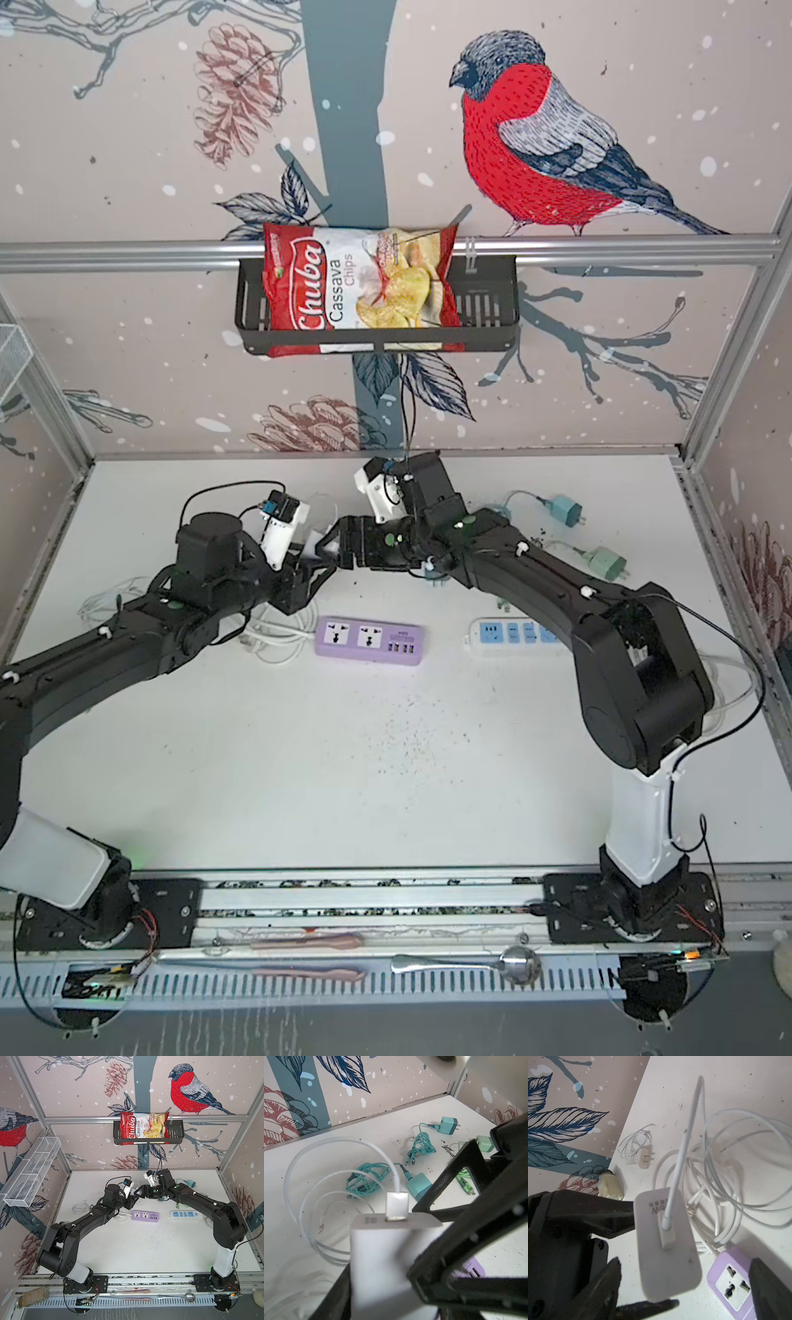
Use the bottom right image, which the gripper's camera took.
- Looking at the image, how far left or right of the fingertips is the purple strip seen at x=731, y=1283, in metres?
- Something like 0.053 m to the right.
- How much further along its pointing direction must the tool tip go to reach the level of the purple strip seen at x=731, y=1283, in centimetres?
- Roughly 6.3 cm.
